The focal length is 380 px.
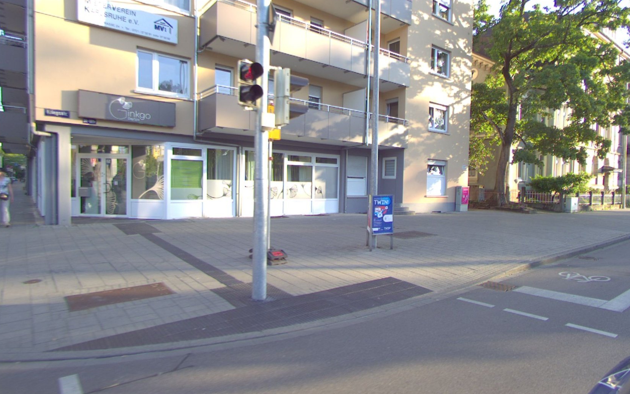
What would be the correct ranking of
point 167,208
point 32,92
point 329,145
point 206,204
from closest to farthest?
point 32,92, point 167,208, point 206,204, point 329,145

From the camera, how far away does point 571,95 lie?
1735 centimetres

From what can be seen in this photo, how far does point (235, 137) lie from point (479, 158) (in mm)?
17694

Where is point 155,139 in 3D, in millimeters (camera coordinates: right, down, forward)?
(-5277, -1846, 12380)

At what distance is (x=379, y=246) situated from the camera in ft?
29.8

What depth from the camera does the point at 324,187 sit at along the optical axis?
667 inches

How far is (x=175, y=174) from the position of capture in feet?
42.2

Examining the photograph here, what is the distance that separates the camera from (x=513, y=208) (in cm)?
2200

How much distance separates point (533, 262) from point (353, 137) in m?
8.84

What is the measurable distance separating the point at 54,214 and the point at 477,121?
23752 mm

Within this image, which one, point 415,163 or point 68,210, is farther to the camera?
point 415,163

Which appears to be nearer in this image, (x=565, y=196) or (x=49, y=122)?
(x=49, y=122)

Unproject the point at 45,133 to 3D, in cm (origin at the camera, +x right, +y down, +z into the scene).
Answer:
(-769, -173, 1061)

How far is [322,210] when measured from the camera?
16.9 metres

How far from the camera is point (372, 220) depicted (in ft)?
28.5

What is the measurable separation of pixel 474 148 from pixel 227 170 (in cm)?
1800

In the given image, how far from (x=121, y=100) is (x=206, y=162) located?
346 centimetres

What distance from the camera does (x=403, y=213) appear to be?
17.1 meters

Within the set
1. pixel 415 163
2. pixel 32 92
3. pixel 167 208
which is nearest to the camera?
pixel 32 92

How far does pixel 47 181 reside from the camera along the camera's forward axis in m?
10.8

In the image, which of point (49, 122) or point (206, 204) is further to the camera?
point (206, 204)

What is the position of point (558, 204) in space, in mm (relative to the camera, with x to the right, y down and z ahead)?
(15520, 465, 24362)

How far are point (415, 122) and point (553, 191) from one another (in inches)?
513
